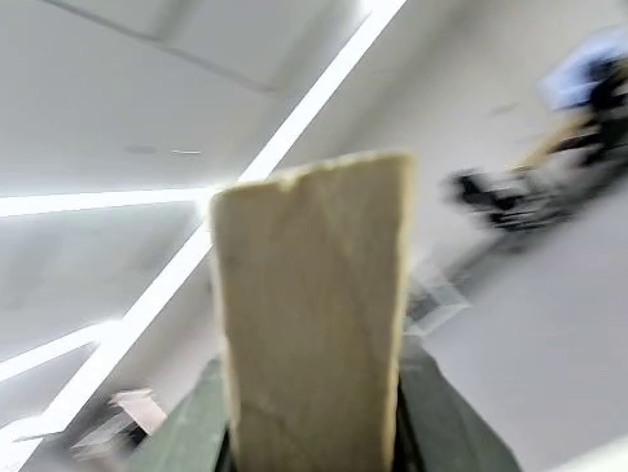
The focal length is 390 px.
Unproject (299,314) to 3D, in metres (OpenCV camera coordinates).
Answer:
(-0.002, 0.012, 0.058)

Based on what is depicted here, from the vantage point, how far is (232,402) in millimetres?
59

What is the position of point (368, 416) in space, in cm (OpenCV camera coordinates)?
(0.8, 2.7, 5.6)

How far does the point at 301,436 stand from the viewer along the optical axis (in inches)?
2.23

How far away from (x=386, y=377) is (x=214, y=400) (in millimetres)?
33

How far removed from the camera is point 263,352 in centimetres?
5.9

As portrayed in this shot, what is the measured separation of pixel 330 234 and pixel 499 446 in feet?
0.14

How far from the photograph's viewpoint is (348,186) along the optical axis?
0.06 metres

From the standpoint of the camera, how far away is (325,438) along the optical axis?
56 mm

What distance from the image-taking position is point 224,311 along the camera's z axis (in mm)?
60

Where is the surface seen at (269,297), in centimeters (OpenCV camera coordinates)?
(-0.7, 0.9, 5.9)

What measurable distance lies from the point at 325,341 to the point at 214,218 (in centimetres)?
2.4

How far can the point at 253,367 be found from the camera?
5.9cm

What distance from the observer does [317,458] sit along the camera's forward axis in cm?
5.7

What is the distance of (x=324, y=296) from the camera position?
0.06 m
